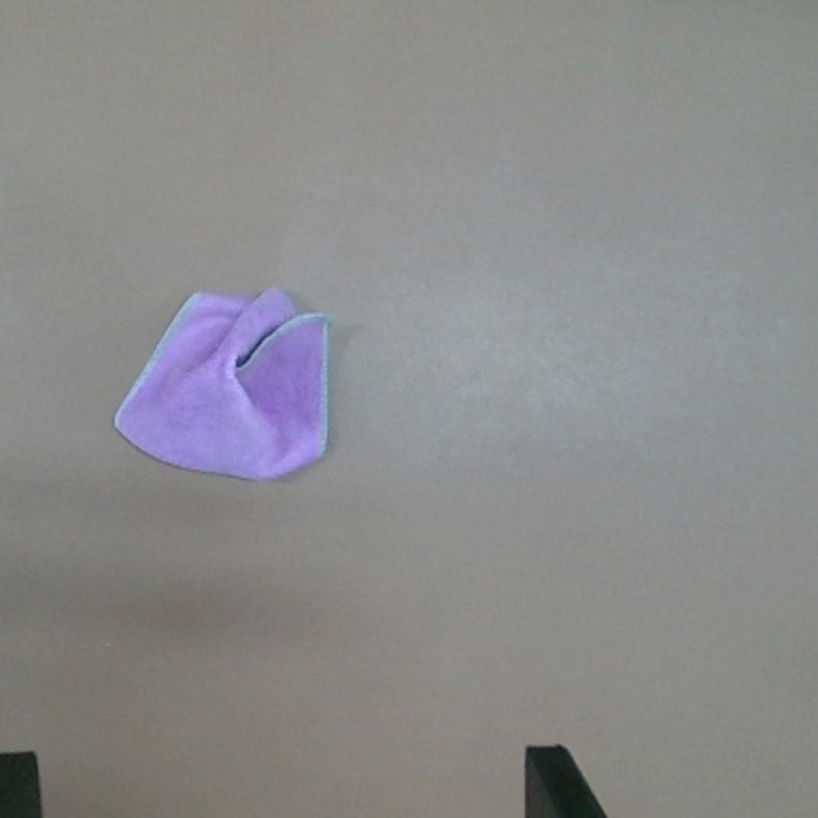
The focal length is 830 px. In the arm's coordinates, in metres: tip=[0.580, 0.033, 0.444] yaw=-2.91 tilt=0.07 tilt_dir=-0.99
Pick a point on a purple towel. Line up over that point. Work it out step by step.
Purple towel: pixel (230, 396)
Spot straight below the gripper: (334, 505)
Gap right in the image ≈ -0.069 m
Gap up in the image ≈ 0.081 m
Image right, in the arm's axes = (cos(yaw), sin(yaw)) = (cos(-2.91), sin(-2.91)) = (-0.973, -0.230)
Image up, in the arm's axes = (-sin(yaw), cos(yaw)) = (0.230, -0.973)
Move = gap right * image right + gap up * image up = -0.069 * (-0.973, -0.230) + 0.081 * (0.230, -0.973) = (0.086, -0.063) m
New position = tip + move = (0.580, 0.033) + (0.086, -0.063) = (0.666, -0.030) m
Distance to move = sqrt(0.086^2 + (-0.063)^2) = 0.107 m
Lined up to begin with (within 0.02 m)? 0.107 >= 0.02, so no
